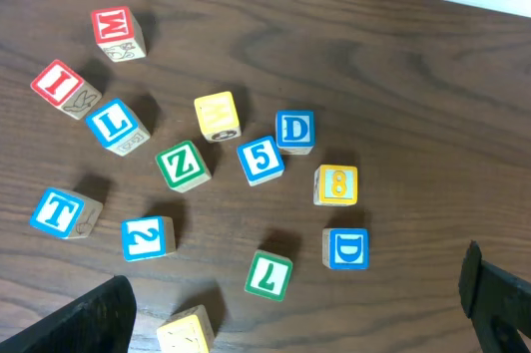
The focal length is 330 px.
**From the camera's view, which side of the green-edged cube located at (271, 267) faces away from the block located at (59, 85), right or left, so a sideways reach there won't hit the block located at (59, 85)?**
Right.

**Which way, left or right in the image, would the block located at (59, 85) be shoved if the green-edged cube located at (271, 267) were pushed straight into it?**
Left.

